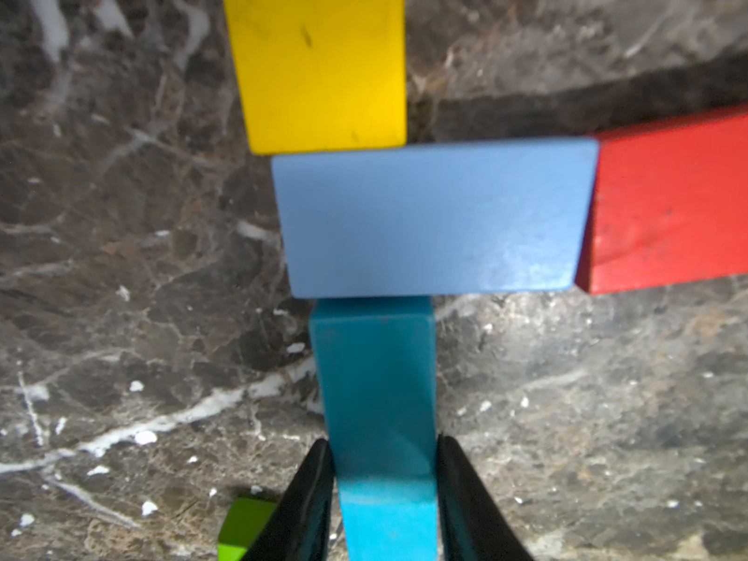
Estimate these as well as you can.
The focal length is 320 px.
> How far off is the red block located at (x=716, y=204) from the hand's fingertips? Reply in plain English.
From the end effector fingertips to the red block located at (x=716, y=204) it is 0.095 m.
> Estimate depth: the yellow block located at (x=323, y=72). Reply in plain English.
The camera sees the yellow block located at (x=323, y=72) at a depth of 0.053 m.
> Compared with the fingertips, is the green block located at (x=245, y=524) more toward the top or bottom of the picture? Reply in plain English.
The green block located at (x=245, y=524) is closer to the bottom edge than the fingertips.
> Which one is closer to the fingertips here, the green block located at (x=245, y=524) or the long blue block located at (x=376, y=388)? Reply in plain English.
Comparing the green block located at (x=245, y=524) with the long blue block located at (x=376, y=388), the fingertips are nearer to the long blue block.
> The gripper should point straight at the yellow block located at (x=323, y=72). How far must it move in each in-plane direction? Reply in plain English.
Centering the claw on the yellow block located at (x=323, y=72) means moving it 0.010 m left and 0.092 m up.
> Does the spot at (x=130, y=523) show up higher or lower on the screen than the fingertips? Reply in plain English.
In the picture, the spot at (x=130, y=523) appears lower than the fingertips.
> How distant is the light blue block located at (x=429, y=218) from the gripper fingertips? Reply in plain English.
The gap from the gripper tips to the light blue block located at (x=429, y=218) is around 0.070 m.
